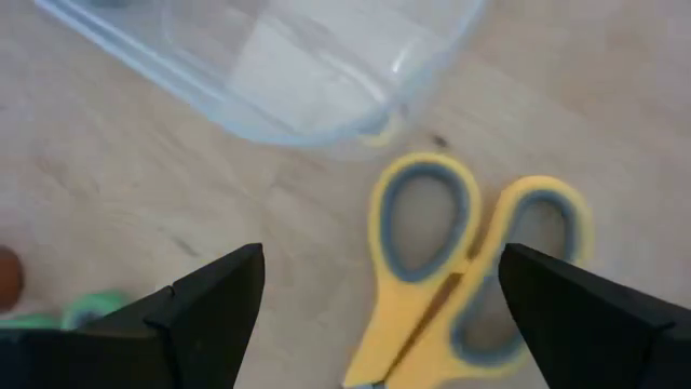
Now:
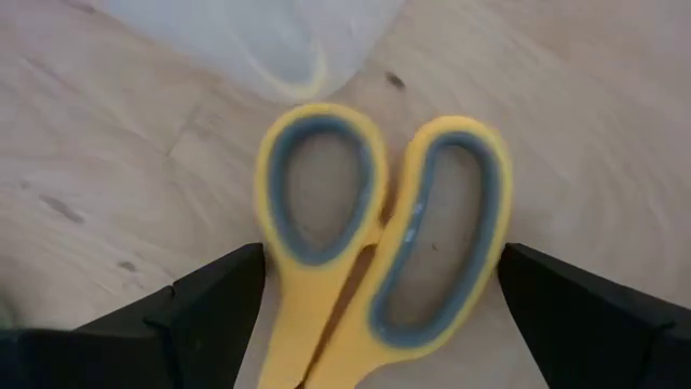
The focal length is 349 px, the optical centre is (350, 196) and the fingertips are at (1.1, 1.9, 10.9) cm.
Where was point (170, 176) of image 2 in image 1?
[263, 222]
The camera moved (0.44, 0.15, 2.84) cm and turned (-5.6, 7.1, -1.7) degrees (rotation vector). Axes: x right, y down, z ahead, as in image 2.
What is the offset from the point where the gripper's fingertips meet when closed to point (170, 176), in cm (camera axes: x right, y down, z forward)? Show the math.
Match in image 1: (263, 222)
Lens distortion: small
With the camera's turn undone = (263, 222) rotated by (5.6, -7.1, 1.7) degrees = (215, 185)
Disparity in x = 215 − 170 = 45 px
Pixels from centre = 215 − 350 = -135 px
Depth = (focal length × move right − pixels from centre × move ahead) ÷ disparity = (349 × 0.44 − (-135) × 2.84) ÷ 45 = (153.56 − (-383.4)) ÷ 45 = 536.96 ÷ 45 = 11.9 cm
Right of the camera = (x − centre x) × depth ÷ focal length = (170 − 350) × 11.9 ÷ 349 = -6.1 cm
Down from the camera = (y − centre y) × depth ÷ focal length = (176 − 196) × 11.9 ÷ 349 = -0.7 cm
From the fingertips = (right, down, depth) − fingertips = (-6.1, -0.7, 11.9) − (1.1, 1.9, 10.9) = (-7.2, -2.6, 1.0) cm
If I closed now, would that point be between the fingertips? no
